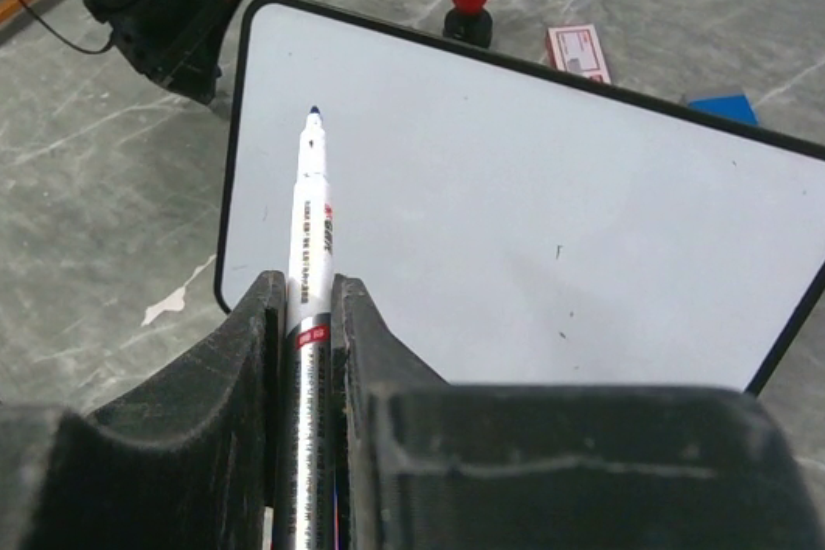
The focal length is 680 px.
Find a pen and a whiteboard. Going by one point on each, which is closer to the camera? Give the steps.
Pen: at (303, 487), depth: about 11.1 cm
Whiteboard: at (592, 235), depth: about 32.3 cm
Comparison: 11.1 < 32.3
Answer: pen
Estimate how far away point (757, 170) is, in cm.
28.2
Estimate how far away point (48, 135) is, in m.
0.571
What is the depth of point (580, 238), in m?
0.326
